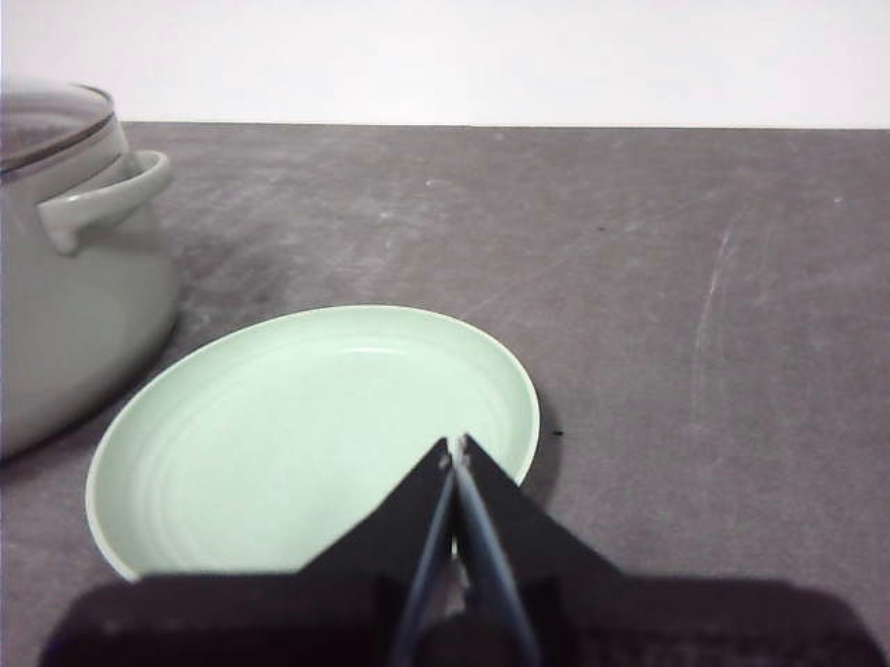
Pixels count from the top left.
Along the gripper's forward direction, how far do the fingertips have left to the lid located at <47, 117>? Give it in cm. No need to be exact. 31 cm
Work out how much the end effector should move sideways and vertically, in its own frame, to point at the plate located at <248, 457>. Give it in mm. 100 mm to the left, then 94 mm down
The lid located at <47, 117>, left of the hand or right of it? left
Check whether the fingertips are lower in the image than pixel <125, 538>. no
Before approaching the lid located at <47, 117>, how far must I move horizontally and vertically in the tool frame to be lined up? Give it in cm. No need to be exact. 26 cm to the left, then 5 cm up
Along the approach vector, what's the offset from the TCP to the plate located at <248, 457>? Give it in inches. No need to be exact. 6 in
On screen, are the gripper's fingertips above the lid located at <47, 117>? no
